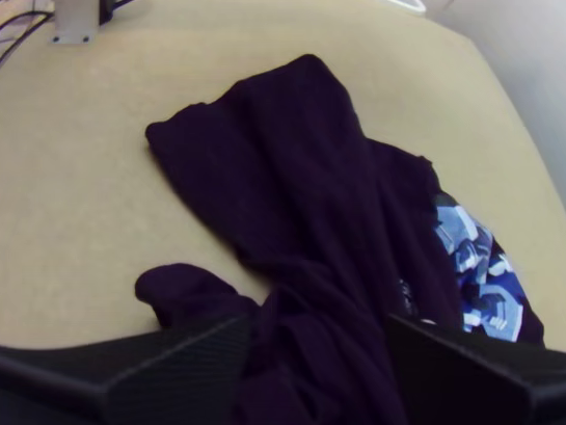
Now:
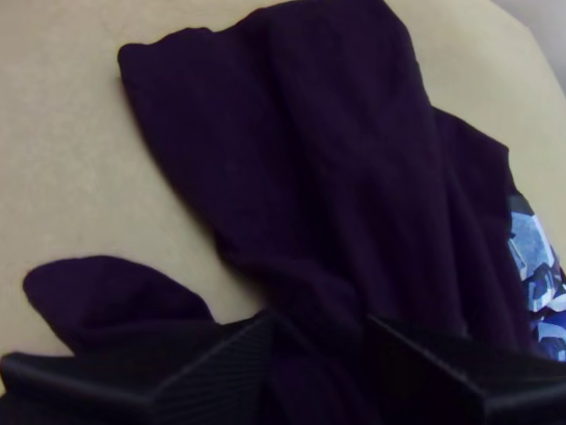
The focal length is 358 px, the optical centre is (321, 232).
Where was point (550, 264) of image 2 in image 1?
[473, 238]
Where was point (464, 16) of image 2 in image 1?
[407, 45]
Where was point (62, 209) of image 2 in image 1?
[127, 245]
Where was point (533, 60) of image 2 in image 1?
[475, 71]
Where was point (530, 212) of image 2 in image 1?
[453, 204]
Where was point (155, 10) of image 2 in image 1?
[159, 90]
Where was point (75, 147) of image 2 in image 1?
[126, 201]
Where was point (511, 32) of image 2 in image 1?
[453, 49]
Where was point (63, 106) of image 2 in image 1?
[109, 172]
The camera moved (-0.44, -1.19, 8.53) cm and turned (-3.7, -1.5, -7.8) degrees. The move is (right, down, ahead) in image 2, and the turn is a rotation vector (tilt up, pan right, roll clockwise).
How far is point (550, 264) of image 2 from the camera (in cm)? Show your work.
Match in image 1: (473, 238)
Lens distortion: too large to triangulate
Estimated depth ≈ 16.7 cm
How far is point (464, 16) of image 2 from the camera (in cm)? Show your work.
Match in image 1: (407, 45)
Lens distortion: too large to triangulate
Estimated depth ≈ 39.9 cm
